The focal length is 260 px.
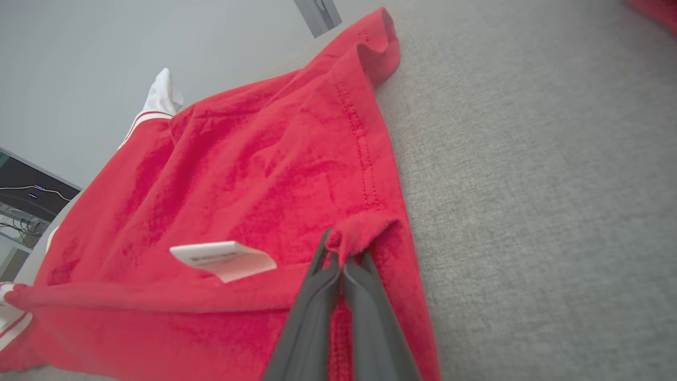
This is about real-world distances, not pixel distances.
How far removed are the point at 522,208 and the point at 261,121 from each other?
163 millimetres

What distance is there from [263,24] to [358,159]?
57.3 cm

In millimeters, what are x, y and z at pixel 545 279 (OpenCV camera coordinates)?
(70, 23, 86)

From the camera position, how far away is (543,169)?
10.2cm

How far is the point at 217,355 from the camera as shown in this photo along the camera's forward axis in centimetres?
12.3

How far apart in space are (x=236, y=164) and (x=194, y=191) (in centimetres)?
4.2

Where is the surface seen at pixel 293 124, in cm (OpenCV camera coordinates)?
(-2.6, -5.3, 15.9)

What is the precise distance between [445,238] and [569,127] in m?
0.070

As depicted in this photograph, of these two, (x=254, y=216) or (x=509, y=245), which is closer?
(x=509, y=245)

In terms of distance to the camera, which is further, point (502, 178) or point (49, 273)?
point (49, 273)

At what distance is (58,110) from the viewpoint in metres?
0.680

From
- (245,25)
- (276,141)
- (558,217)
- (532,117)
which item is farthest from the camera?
(245,25)

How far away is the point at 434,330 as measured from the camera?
9.5 centimetres

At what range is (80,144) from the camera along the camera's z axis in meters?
0.773

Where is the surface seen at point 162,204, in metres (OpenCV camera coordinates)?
(-0.135, -0.005, 0.202)

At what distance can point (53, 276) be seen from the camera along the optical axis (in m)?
0.221

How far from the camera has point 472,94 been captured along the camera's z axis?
135 mm

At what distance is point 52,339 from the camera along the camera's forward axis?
180mm

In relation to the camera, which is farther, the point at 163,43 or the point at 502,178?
the point at 163,43

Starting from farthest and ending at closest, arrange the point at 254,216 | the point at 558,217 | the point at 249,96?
the point at 249,96, the point at 254,216, the point at 558,217

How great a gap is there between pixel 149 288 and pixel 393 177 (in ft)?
0.514

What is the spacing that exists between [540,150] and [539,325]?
0.069 meters

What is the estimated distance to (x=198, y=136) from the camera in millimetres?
212
